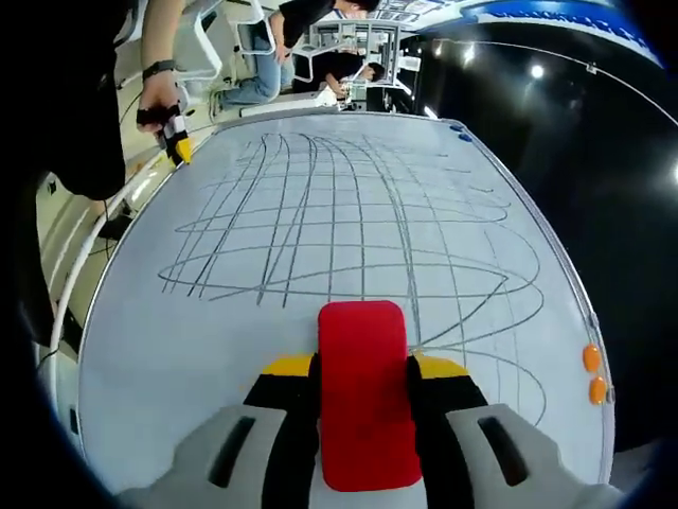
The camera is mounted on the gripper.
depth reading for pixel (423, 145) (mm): 316
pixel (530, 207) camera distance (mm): 225
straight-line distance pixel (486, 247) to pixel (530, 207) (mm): 127
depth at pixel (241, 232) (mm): 190
